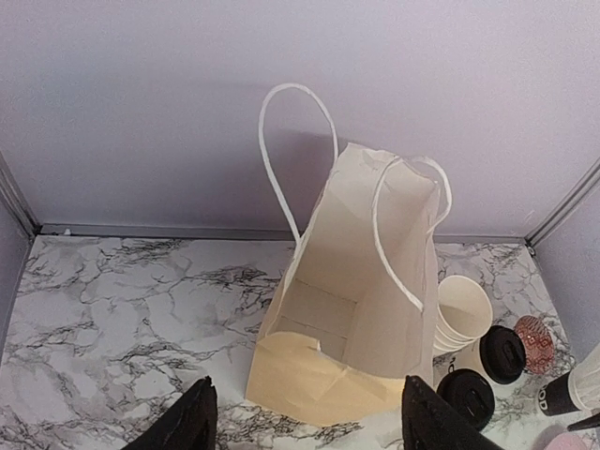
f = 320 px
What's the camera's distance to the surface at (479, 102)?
About 0.400 metres.
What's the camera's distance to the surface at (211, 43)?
About 0.304 metres.
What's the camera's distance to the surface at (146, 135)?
About 0.382 metres.
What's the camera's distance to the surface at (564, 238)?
About 0.636 metres.
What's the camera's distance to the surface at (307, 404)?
About 0.241 metres.
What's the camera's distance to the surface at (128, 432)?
About 0.308 metres.
